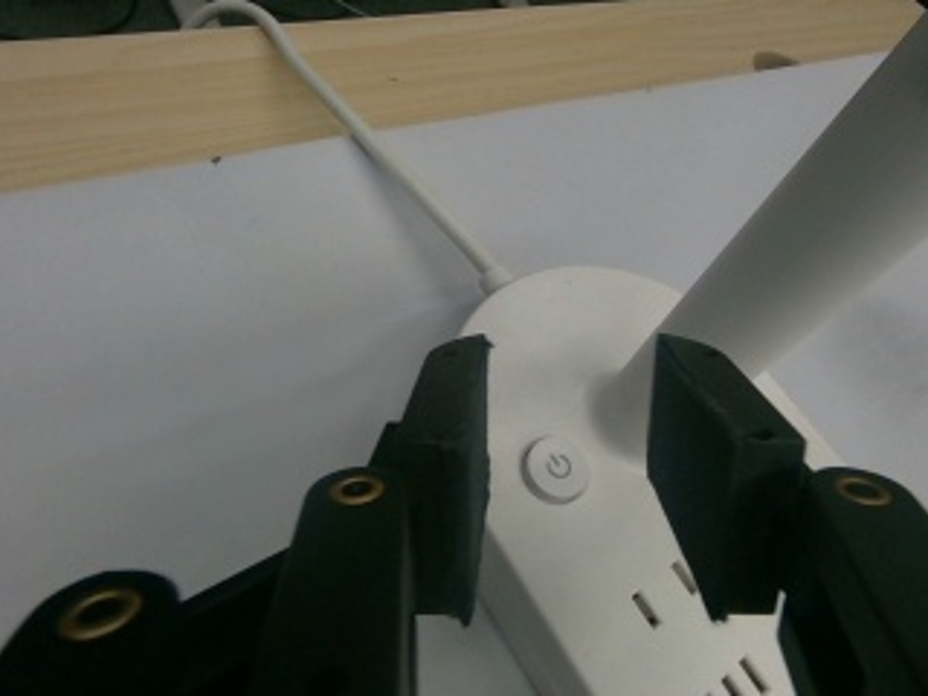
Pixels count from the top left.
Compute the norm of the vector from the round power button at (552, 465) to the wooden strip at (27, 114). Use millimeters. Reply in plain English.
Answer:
The vector from the round power button at (552, 465) to the wooden strip at (27, 114) has a length of 223 millimeters.
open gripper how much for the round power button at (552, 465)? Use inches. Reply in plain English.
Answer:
The true width of the round power button at (552, 465) is 0.6 inches.
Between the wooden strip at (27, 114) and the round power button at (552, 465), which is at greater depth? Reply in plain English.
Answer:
In this photo, of the wooden strip at (27, 114) and the round power button at (552, 465), the more distant one is the wooden strip.
